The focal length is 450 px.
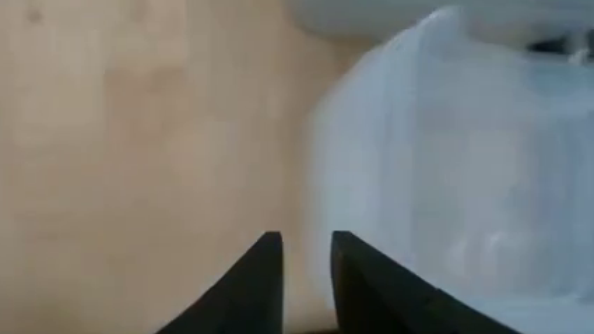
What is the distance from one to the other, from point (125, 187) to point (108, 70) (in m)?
0.07

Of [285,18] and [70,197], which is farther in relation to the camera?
[285,18]

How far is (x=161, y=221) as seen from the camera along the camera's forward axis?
24.6cm

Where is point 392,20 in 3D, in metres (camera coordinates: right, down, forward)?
(0.054, -0.084, 0.267)

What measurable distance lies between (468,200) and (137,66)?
0.724ft

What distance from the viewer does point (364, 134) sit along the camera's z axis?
28.6 cm

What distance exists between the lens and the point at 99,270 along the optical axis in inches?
9.21

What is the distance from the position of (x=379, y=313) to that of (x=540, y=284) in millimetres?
277

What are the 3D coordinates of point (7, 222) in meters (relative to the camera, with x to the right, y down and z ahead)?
(-0.149, 0.029, 0.221)

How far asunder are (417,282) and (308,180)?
0.20 metres

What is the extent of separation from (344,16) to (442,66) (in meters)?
0.08

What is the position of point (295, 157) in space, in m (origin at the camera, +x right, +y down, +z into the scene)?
(-0.001, -0.006, 0.273)

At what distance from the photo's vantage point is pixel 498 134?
0.31 m

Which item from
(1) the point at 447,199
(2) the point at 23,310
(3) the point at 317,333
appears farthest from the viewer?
(1) the point at 447,199

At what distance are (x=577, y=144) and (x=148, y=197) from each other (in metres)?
0.28

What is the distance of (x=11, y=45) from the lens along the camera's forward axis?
0.23m

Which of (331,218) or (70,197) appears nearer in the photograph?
(70,197)

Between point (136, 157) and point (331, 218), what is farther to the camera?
point (331, 218)

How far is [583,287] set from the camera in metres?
0.30

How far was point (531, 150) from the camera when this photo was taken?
320mm

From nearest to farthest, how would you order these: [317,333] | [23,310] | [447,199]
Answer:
[23,310] → [317,333] → [447,199]

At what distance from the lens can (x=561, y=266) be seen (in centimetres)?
31.0

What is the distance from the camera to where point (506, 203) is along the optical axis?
31.1cm
